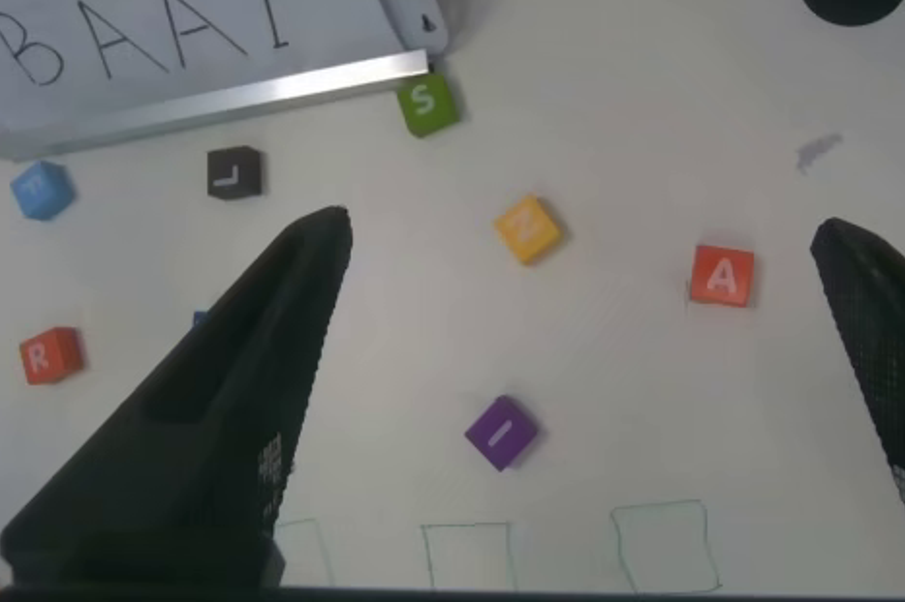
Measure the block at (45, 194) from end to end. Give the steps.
Real span: about 3.7 cm
Endpoints: (31, 165), (55, 214)
Span in pixels = sqrt((55 - 31)^2 + (214 - 165)^2) = 55 px
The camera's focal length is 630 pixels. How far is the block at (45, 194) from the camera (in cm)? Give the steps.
Distance = focal length * real span / span in pixels = 630 * 3.7 / 55 = 42.4 cm
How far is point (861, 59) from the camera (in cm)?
35.0
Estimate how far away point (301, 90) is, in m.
0.40
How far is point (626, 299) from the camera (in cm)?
35.9
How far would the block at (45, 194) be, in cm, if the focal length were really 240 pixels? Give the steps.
Distance = focal length * real span / span in pixels = 240 * 3.7 / 55 = 16.1 cm
